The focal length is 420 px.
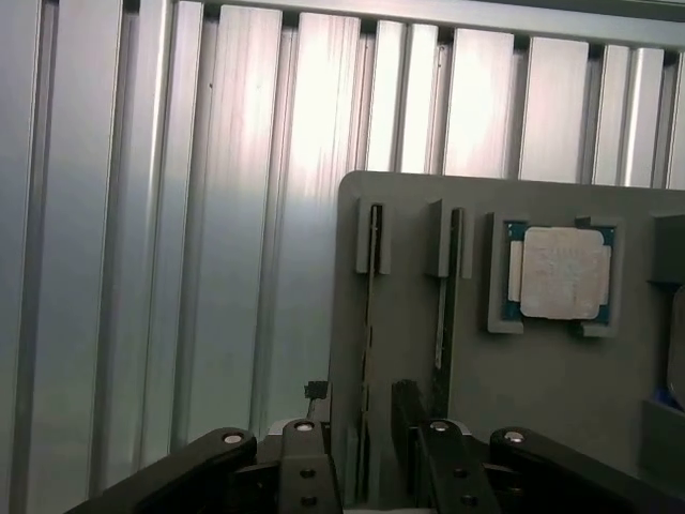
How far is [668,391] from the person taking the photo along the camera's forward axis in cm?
20.6

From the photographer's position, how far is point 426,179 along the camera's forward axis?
20.8cm

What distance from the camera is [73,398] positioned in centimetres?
21.0

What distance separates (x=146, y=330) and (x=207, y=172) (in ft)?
0.28

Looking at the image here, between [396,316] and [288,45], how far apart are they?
14.9 cm

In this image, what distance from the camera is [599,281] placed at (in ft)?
0.65

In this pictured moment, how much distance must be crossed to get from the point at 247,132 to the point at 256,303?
0.285 ft

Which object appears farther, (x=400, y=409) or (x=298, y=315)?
(x=298, y=315)

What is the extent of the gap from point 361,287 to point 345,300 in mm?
10

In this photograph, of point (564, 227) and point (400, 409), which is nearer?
point (400, 409)

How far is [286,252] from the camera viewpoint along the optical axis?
213 millimetres

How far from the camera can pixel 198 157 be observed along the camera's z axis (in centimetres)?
21.3

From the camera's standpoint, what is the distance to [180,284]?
212 mm

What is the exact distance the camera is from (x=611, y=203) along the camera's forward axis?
21.1 centimetres

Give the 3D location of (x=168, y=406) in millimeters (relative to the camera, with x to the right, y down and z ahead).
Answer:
(-87, 73, 212)

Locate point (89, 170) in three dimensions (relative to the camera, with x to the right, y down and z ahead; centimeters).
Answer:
(-12.7, -4.6, 21.1)

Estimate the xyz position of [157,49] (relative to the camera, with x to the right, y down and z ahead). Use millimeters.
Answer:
(-93, -108, 212)

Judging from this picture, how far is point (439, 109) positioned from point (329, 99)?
0.06 m

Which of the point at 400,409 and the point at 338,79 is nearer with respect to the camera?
the point at 400,409

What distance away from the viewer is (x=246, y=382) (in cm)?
21.3

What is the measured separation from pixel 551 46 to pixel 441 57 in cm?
5.8
